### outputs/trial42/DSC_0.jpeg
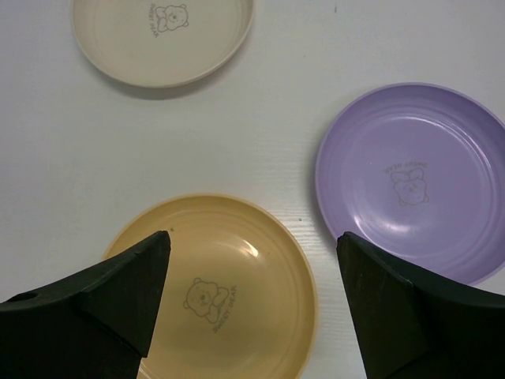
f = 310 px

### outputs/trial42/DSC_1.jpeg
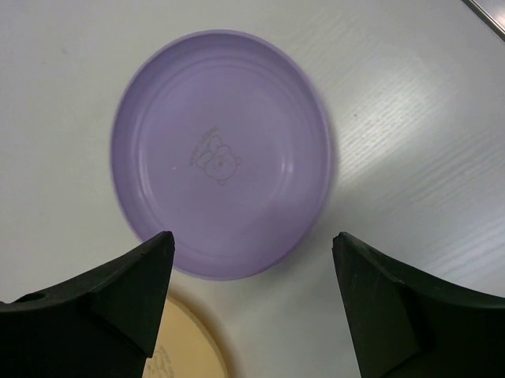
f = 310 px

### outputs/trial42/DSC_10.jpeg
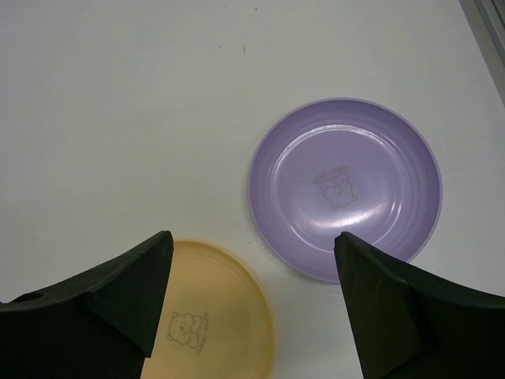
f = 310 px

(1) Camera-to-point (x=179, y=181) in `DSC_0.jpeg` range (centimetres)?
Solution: about 31.3 centimetres
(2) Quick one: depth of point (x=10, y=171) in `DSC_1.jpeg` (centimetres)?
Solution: about 36.9 centimetres
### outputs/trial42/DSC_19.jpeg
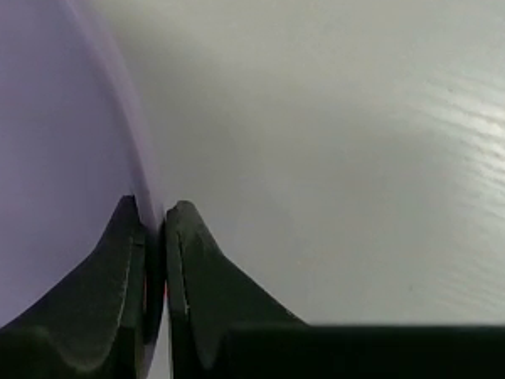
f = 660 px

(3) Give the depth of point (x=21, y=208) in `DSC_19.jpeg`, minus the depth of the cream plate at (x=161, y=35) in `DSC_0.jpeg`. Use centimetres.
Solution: -18.7 centimetres
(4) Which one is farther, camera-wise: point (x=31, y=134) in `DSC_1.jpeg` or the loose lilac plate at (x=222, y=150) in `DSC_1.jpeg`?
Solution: point (x=31, y=134) in `DSC_1.jpeg`
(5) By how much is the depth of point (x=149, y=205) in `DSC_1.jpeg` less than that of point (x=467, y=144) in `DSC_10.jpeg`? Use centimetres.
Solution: 5.1 centimetres
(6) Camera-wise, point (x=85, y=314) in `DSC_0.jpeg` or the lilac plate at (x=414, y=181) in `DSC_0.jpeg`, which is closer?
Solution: point (x=85, y=314) in `DSC_0.jpeg`
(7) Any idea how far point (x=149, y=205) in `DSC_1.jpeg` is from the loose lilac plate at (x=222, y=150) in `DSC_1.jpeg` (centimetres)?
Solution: about 8.8 centimetres
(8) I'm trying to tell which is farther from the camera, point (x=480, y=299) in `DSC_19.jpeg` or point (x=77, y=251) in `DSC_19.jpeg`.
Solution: point (x=480, y=299) in `DSC_19.jpeg`
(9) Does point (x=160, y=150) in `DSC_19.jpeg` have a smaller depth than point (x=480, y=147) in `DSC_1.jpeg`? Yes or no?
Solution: no
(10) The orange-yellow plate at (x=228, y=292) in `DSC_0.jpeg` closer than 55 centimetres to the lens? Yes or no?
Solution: yes
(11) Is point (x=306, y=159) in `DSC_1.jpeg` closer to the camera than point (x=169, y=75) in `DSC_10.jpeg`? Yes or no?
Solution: yes
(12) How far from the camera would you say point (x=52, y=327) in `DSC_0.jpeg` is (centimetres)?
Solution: about 6.4 centimetres
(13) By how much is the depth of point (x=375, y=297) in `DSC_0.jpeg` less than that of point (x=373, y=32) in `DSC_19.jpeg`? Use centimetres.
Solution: 15.2 centimetres
